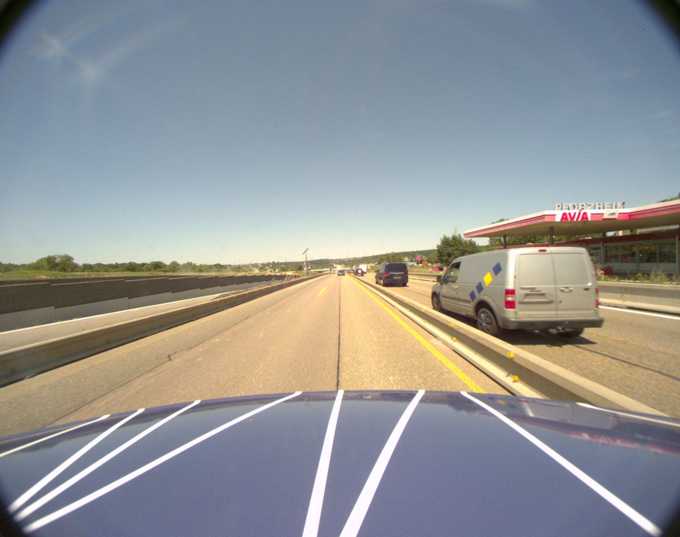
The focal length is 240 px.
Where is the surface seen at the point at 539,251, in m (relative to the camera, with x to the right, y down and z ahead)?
(29.65, -2.94, 35.70)

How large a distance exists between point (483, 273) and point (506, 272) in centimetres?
68

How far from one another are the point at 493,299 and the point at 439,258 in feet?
200

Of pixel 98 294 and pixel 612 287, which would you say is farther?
pixel 98 294

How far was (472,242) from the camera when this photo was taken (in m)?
59.2

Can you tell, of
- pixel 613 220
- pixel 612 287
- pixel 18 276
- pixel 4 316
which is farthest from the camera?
pixel 18 276

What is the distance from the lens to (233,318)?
8848 mm

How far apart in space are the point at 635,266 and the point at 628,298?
48 centimetres

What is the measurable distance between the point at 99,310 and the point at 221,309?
40103mm

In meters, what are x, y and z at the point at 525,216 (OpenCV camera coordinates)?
(15.48, -4.56, 20.10)

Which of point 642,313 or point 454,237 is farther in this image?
point 454,237

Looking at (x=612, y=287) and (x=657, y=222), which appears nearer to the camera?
(x=612, y=287)

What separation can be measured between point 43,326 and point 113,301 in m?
13.1

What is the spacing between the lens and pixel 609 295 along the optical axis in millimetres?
3342

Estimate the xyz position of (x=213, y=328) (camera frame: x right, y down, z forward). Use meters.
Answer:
(-3.96, 1.78, 7.39)

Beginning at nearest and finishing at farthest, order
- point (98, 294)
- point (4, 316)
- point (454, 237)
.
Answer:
point (4, 316)
point (98, 294)
point (454, 237)

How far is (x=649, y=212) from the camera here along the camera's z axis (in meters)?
16.7

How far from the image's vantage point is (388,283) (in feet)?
56.0

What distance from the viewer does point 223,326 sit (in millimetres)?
7471

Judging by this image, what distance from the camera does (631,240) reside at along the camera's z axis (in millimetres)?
24420

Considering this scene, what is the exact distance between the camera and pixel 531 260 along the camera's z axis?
3823 mm

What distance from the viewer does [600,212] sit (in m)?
17.9

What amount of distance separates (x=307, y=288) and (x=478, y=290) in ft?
56.5
